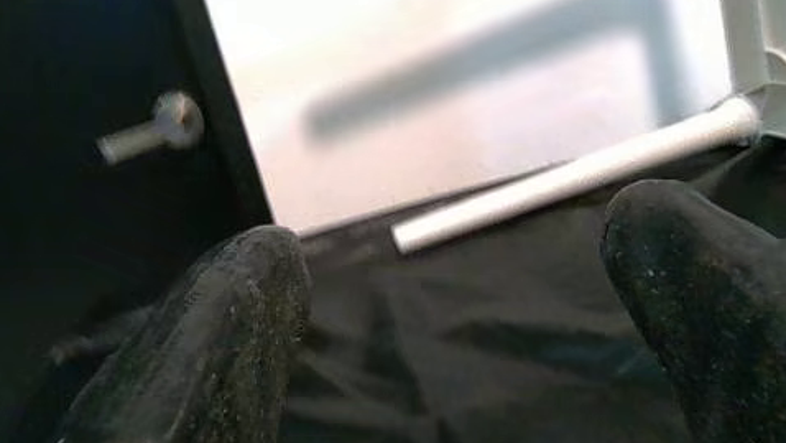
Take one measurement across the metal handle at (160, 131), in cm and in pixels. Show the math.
Physical size ≈ 12.8 cm
Edge pixels: (112, 165), (197, 106)
Size in the image = sqrt((197 - 112)^2 + (165 - 106)^2) = 103 px
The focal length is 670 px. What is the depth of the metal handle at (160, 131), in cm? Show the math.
Depth = focal length * physical size / size in the image = 670 * 12.8 / 103 = 83.3 cm
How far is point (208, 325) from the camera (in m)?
0.070
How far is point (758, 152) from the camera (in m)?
0.642
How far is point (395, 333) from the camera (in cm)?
49.7
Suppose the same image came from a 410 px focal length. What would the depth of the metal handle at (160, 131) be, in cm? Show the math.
Depth = focal length * physical size / size in the image = 410 * 12.8 / 103 = 51.0 cm
